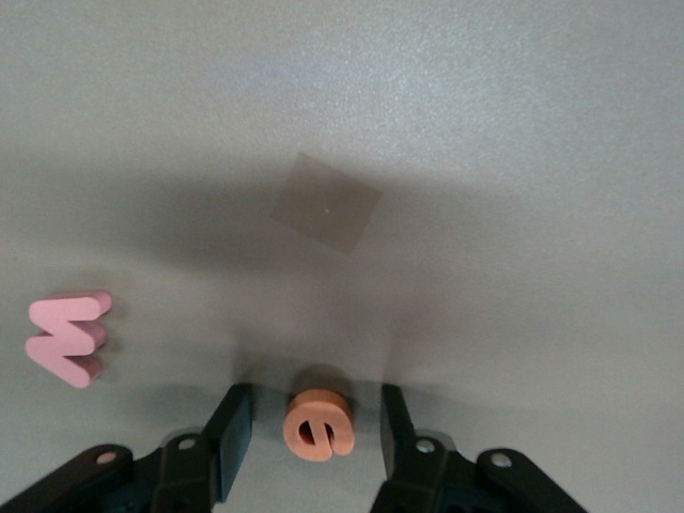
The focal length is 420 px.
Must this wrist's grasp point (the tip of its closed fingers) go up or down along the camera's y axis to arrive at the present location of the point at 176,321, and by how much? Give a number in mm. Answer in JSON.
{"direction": "up", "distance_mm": 37}

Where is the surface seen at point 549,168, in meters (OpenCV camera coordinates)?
(0.065, -0.029, 0.131)

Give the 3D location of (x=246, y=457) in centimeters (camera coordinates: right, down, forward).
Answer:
(-3.9, 7.9, 16.2)

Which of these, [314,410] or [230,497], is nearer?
[314,410]

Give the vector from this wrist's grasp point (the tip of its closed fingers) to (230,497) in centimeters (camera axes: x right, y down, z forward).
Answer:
(-3.6, 3.8, 0.3)

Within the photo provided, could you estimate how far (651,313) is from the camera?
0.466ft

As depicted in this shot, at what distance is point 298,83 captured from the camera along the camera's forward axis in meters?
0.128

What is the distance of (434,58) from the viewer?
12.4cm

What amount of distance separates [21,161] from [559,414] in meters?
0.209

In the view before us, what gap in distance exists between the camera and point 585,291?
141 mm

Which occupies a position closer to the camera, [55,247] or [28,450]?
[55,247]

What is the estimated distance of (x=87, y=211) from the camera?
0.458 feet

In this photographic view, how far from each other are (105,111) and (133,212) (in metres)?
0.033

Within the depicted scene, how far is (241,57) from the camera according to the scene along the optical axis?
0.414 ft

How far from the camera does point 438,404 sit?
0.153m

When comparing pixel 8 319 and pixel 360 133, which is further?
pixel 8 319

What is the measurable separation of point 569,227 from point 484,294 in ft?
0.115

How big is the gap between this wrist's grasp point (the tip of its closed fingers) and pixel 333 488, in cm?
3.3

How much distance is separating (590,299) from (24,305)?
0.662 ft

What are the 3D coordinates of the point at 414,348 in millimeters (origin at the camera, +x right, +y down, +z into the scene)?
(25, 32, 148)

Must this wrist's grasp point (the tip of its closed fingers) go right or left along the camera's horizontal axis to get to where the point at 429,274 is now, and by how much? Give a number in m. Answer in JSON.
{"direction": "right", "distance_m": 0.040}

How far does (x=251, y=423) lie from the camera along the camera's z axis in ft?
0.527

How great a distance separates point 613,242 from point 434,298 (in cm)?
6.2

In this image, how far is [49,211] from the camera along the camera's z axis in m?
0.140

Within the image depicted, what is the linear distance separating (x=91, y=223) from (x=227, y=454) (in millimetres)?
90
